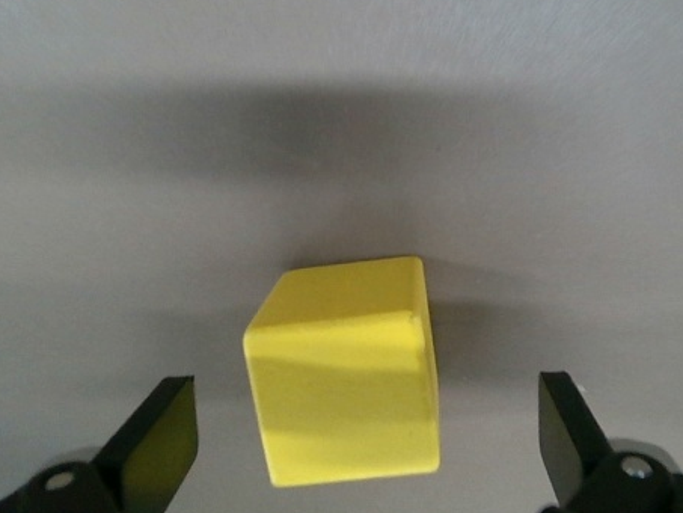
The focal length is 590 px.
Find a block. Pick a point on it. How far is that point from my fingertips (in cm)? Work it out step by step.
Where the fingertips would meet: at (367, 385), depth ≈ 16.4 cm
Block: at (347, 390), depth ≈ 15.6 cm
Ahead = object depth − fingertip depth = 15.6 − 16.4 = -0.8 cm
Right of the fingertips ≈ -0.5 cm
Down from the fingertips ≈ -0.1 cm
Total distance = √(ahead² + right² + down²) = √((-0.8)² + (-0.5)² + (-0.1)²) = 0.9 cm
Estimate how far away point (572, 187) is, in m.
0.191
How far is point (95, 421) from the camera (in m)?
0.212
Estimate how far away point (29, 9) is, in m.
0.187
